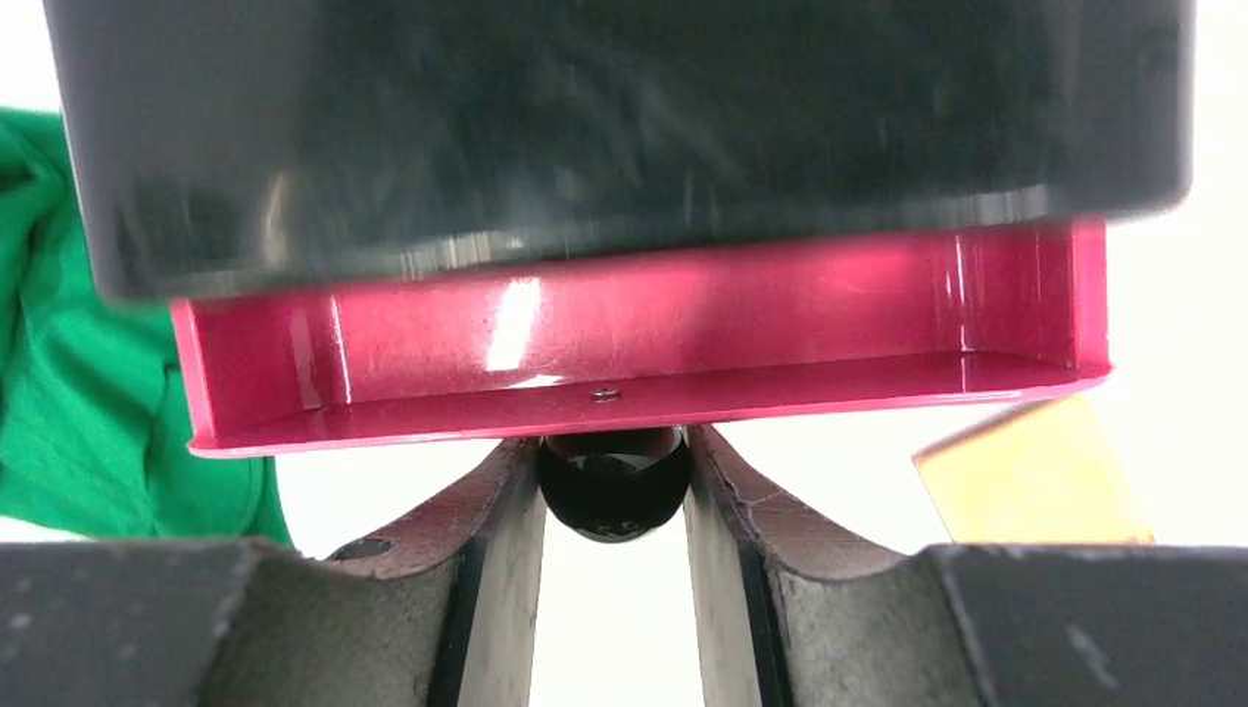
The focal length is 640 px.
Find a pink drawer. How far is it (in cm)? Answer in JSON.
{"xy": [635, 355], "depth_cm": 14.5}
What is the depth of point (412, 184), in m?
0.092
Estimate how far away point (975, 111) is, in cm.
8.3
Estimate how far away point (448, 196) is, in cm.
9.2
